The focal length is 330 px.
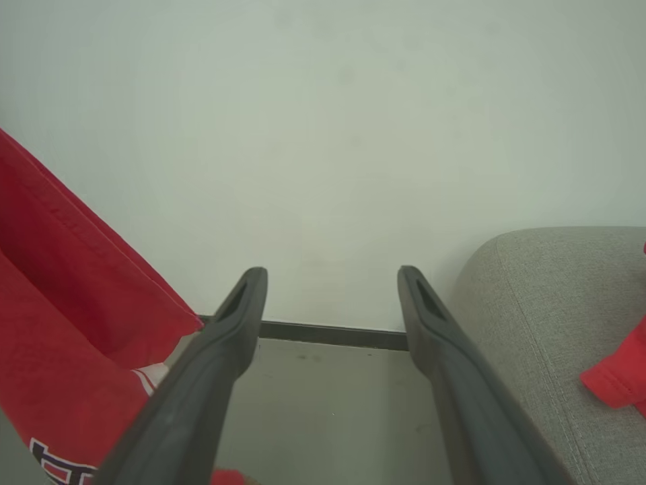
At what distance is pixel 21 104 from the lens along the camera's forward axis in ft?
1.949

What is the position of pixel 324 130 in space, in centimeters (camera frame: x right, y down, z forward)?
(0.2, -16.2, 49.3)

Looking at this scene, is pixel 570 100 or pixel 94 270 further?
pixel 570 100

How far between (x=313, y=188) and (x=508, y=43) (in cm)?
32.0

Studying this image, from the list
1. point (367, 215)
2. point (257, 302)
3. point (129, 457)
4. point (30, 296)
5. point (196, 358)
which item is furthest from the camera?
point (367, 215)

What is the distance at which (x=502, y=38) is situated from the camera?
1.267 ft

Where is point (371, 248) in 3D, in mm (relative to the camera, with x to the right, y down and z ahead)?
(84, 12, 571)

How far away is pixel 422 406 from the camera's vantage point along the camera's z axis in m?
0.557

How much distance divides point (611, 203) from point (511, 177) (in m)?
0.145

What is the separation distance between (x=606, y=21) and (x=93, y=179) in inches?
31.65

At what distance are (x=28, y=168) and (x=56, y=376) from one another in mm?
121

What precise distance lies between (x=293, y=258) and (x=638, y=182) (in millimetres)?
539

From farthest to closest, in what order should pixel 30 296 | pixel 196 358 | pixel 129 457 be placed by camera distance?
1. pixel 30 296
2. pixel 196 358
3. pixel 129 457

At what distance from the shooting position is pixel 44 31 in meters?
0.522

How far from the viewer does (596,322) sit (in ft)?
0.833

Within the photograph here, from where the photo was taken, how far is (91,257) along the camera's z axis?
225 mm

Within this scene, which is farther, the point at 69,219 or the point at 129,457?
the point at 69,219

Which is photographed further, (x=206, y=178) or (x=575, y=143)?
(x=206, y=178)

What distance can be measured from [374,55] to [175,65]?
28.7 centimetres

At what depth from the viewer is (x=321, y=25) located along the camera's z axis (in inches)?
17.00

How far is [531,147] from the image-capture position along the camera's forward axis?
43.1 cm

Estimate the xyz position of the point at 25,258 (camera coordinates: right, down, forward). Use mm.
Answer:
(-184, 10, 209)

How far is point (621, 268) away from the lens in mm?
301
